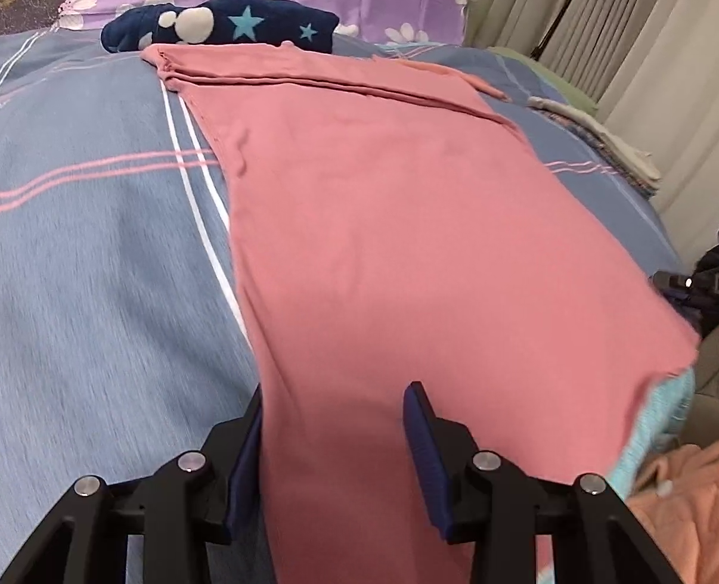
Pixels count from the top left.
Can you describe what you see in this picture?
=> A pink piece of fabric is laid out on a blue striped cover in front of black gripper fingers, with a navy star-patterned bundle, a purple flowered cloth and pale curtains behind it.
What's the distance to the point at (284, 79) from the camera position (centimetres)? No need to be exact.
=> Looks like 29cm.
How far away does the point at (84, 139) sit from the point where this was shot (centimetres)? No need to be exact.
=> Roughly 18cm.
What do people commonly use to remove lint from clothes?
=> A lint roller
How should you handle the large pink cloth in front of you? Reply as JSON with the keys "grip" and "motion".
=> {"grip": "pinch an edge gently between the fingertips", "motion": "lift slowly and fold it over without dragging the cover beneath"}
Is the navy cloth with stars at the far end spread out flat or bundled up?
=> Bundled up
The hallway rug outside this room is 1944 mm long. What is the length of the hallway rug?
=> The hallway rug is 1944 mm long.
Of the two, the dark blue star-patterned garment at (223, 25) and the point at (496, 472), which is closest to the camera?
=> Looks like the point at (496, 472).
